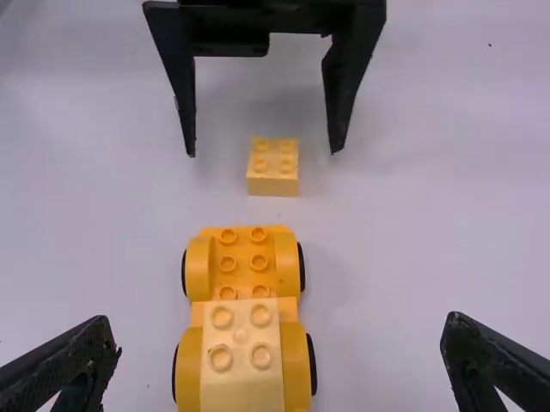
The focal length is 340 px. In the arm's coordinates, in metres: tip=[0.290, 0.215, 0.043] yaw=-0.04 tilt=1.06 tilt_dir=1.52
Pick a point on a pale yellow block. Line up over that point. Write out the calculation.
Pale yellow block: at (271, 172)
Where the gripper would land: (276, 362)
Offset right in the image ≈ -0.003 m
Offset up in the image ≈ 0.113 m
Image right, in the arm's axes = (cos(yaw), sin(yaw)) = (cos(-0.04), sin(-0.04)) = (0.999, -0.040)
Image up, in the arm's axes = (-sin(yaw), cos(yaw)) = (0.040, 0.999)
Move = offset right × image right + offset up × image up = -0.003 × (0.999, -0.040) + 0.113 × (0.040, 0.999) = (0.002, 0.113) m
New position = tip + move = (0.290, 0.215) + (0.002, 0.113) = (0.292, 0.328) m
Distance to move = √(0.002² + 0.113²) = 0.113 m
Lined up already (within 0.02 m)? 0.113 ≥ 0.02, so no
